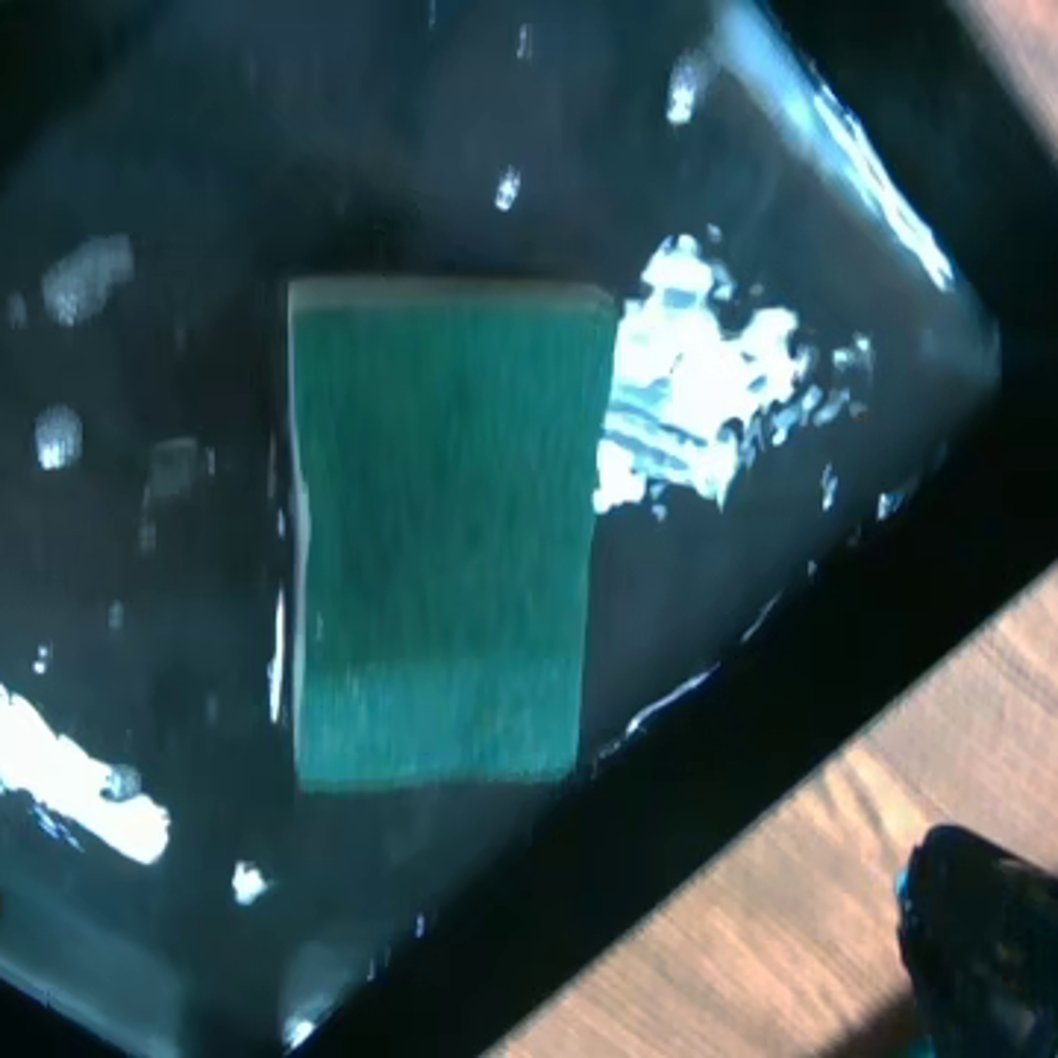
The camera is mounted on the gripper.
Question: How wide is the green sponge, for grasping purposes?
Answer: ~53 mm

Question: Sanity check: how long is the green sponge really?
Answer: ~93 mm

Question: How far does the camera sit from the black bin?
Answer: ~187 mm

